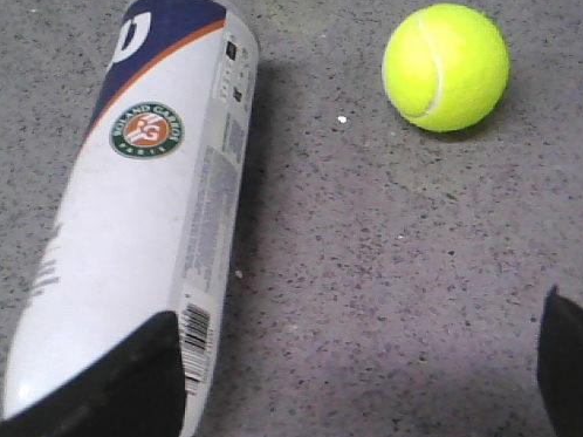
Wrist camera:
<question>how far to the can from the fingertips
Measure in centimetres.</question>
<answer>13.1</answer>
